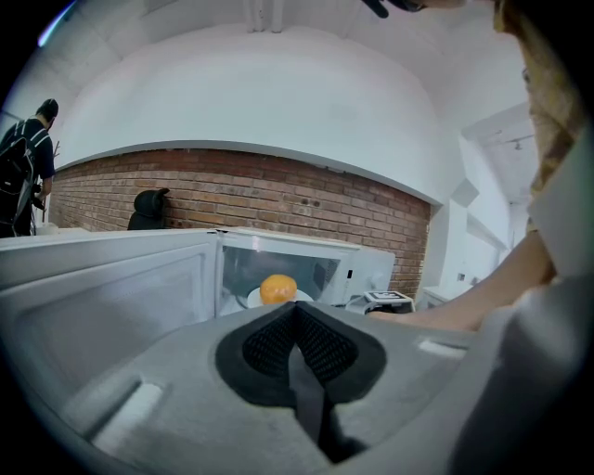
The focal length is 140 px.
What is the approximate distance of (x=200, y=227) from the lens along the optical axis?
2.344ft

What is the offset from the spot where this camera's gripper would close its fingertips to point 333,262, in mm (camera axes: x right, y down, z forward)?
(91, 19, 260)

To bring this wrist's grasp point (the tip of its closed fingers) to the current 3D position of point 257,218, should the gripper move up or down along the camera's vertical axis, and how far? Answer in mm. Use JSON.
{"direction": "up", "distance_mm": 149}

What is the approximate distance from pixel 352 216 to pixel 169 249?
2.912 feet

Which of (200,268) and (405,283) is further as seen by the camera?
(405,283)

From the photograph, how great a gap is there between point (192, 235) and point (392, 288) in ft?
4.14

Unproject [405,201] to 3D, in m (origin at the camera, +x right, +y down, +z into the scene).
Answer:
(0.839, -0.262, 0.918)

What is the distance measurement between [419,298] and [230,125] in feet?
6.29

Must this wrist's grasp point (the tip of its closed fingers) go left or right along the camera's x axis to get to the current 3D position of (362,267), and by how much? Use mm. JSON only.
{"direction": "right", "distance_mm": 153}

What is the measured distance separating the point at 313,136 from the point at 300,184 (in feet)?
0.89

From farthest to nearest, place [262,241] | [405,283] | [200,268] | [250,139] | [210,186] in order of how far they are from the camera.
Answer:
[405,283]
[210,186]
[250,139]
[262,241]
[200,268]

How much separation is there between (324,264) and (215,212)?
2.156 ft

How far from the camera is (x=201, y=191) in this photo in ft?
2.30

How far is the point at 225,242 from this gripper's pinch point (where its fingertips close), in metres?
0.24

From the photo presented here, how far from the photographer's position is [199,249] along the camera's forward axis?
0.687ft

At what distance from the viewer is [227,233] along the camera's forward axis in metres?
0.28

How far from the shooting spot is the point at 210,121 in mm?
553

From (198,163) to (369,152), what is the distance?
1.02 m

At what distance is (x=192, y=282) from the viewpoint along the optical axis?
0.20 metres

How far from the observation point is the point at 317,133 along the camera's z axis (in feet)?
2.12

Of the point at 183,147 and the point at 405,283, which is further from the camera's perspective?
the point at 405,283

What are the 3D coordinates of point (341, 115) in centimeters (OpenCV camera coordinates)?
(25.7, -70.6, 65.5)

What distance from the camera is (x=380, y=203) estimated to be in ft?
2.89

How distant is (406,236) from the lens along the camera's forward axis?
3.078 feet

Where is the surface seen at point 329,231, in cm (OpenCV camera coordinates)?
(19.8, -2.4, 83.6)

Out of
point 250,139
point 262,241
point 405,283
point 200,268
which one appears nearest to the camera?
point 200,268
